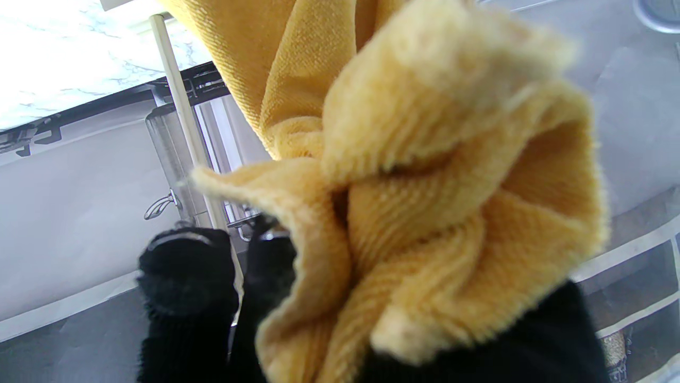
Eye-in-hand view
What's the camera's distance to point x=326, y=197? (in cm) approximately 6.0 centimeters
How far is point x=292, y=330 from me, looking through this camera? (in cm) approximately 5.9 centimeters
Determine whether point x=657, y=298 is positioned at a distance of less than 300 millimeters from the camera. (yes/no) no
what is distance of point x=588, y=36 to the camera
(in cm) approximately 57.7 centimeters
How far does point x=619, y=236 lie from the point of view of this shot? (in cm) approximately 62.1 centimeters
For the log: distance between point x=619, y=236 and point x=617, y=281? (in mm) approximately 98 millimeters
